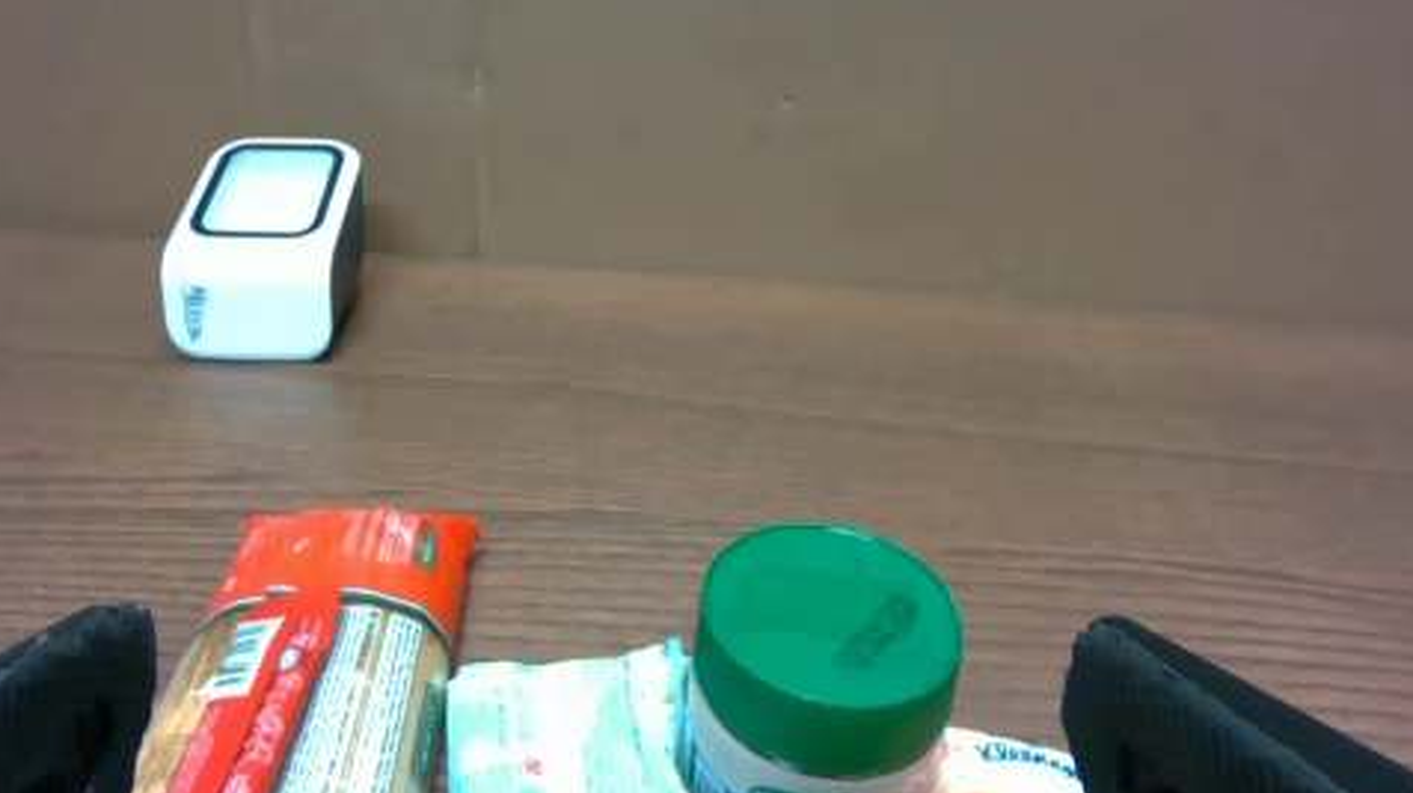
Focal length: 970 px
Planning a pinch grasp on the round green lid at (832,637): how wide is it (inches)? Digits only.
2.4

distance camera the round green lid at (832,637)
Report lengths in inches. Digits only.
9.1

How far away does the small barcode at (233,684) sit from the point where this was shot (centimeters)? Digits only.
26.9

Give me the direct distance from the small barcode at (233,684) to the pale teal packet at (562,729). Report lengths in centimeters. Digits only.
9.4

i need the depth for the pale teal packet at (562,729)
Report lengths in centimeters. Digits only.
27.7

